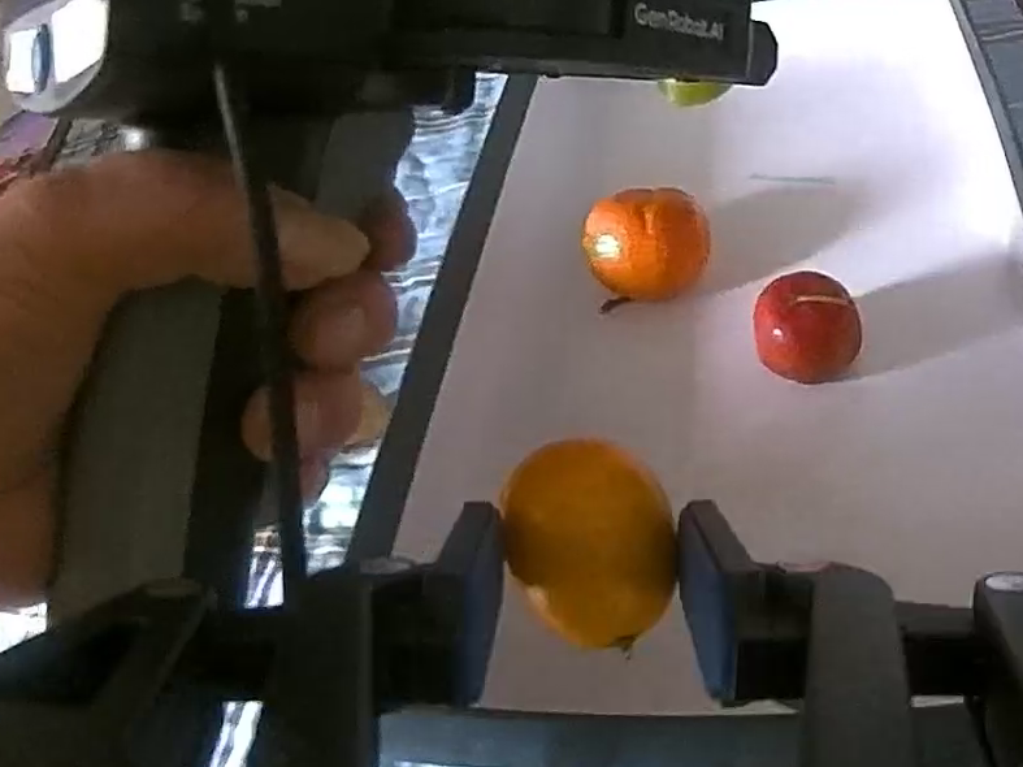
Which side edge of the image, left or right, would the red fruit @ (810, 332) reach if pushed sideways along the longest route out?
left
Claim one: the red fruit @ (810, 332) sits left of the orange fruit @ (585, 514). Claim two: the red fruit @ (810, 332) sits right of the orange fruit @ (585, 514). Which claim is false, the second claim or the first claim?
the first claim
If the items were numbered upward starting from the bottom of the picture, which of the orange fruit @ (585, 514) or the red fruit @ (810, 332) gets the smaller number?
the orange fruit
